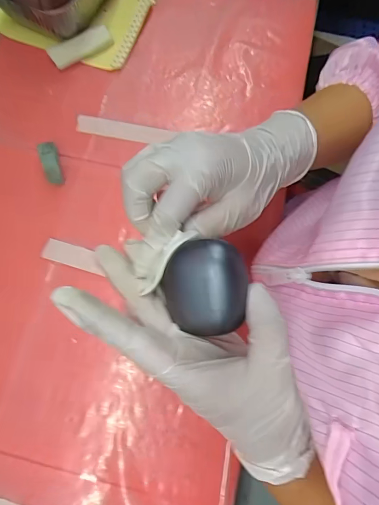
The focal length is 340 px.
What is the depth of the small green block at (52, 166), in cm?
32.5
